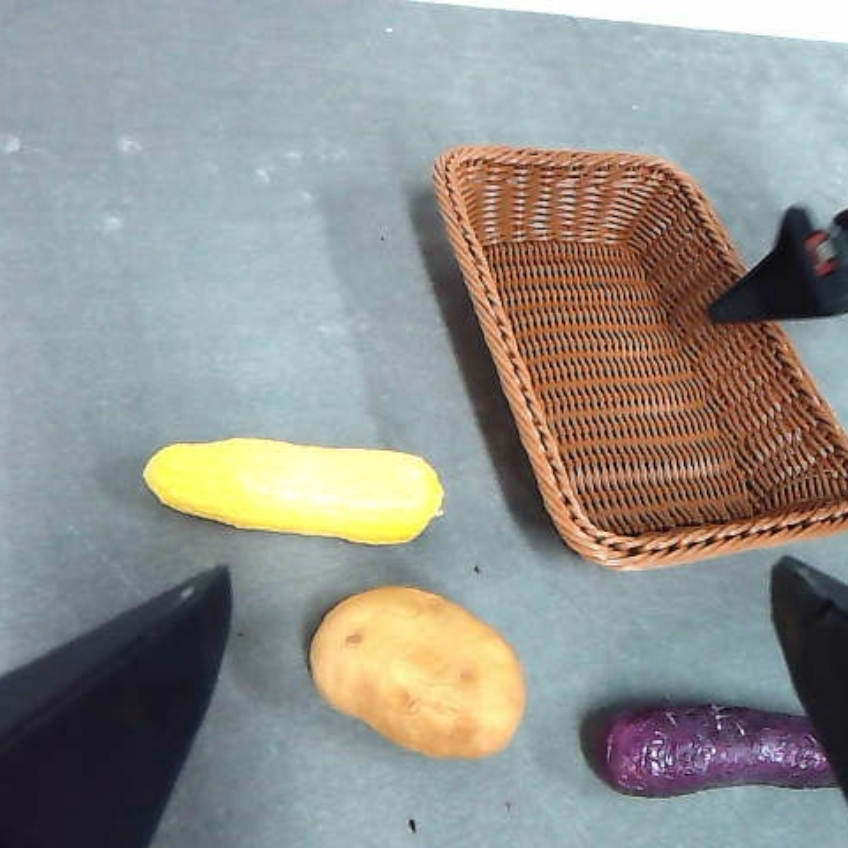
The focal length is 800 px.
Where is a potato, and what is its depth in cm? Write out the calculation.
Pixel: (403, 658)
Edges: (328, 615), (516, 727)
Apparent size = √((516 − 328)² + (727 − 615)²) = 219 px
True size ≈ 9.1 cm
Distance = focal length × true size ÷ apparent size = 800 × 9.1 ÷ 219 = 33.2 cm
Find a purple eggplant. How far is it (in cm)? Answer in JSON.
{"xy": [658, 751], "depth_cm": 35.0}
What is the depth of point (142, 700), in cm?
10.2
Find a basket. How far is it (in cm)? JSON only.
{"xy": [681, 437], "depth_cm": 50.5}
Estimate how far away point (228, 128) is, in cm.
55.4
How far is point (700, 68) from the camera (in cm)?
81.0
